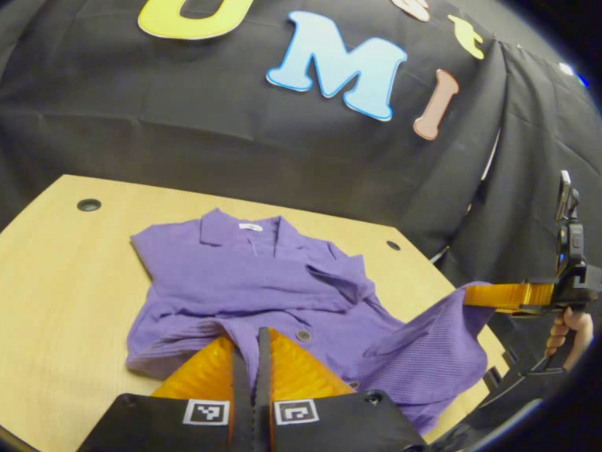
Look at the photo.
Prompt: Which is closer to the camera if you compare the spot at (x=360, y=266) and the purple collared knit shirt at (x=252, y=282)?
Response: purple collared knit shirt at (x=252, y=282)

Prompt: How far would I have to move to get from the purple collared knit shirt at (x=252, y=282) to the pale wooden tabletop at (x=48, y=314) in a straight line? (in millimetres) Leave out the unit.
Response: 329

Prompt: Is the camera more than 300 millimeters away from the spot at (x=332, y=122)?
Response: yes

